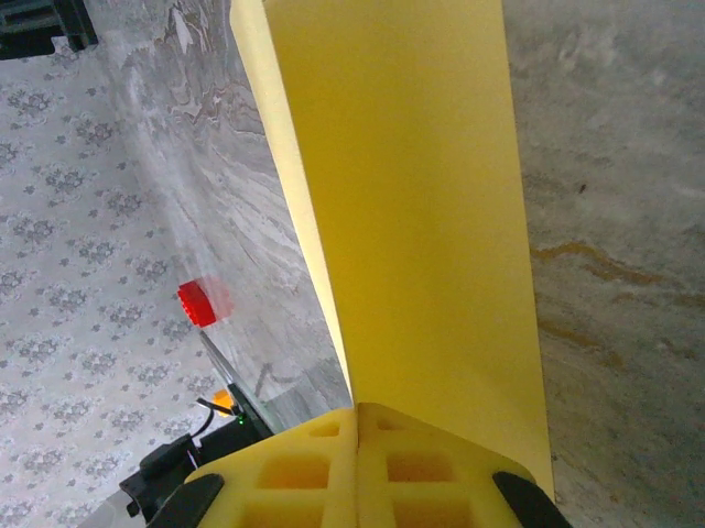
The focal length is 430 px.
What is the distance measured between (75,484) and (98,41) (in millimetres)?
675

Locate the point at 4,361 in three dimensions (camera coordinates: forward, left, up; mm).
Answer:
(631, 517, -144)

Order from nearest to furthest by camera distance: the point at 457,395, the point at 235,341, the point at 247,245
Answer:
the point at 457,395 < the point at 247,245 < the point at 235,341

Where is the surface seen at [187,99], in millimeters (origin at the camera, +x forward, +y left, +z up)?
(230, 89, 89)

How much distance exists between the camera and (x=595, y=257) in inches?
2.53

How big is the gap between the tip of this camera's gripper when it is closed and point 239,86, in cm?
12.9

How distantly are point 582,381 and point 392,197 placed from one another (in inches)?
1.87

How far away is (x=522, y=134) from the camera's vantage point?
67mm

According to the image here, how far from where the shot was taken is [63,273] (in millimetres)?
653

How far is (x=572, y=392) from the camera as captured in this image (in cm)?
7.8

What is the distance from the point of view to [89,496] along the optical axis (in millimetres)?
714

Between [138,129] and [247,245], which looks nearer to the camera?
[247,245]

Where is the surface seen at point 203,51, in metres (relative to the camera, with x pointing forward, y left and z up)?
(0.179, 0.063, 0.090)

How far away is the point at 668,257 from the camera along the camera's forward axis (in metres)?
0.056

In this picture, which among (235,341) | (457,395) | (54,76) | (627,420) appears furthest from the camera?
(54,76)

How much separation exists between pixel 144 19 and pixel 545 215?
0.866 feet

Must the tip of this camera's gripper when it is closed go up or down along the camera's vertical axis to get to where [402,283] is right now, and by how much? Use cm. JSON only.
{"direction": "up", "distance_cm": 3.2}

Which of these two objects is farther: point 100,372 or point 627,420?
point 100,372

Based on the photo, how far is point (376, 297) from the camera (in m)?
0.090

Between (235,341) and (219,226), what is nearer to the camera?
(219,226)

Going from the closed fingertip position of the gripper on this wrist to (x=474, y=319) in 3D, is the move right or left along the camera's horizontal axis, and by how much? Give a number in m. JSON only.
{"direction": "right", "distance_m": 0.023}

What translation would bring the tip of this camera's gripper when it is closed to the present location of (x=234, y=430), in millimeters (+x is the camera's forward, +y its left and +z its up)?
(397, 138, -155)

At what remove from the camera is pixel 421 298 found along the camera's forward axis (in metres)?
0.089

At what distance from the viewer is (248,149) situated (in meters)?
0.177

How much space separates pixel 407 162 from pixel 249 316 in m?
0.251

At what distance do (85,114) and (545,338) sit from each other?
2.459 ft
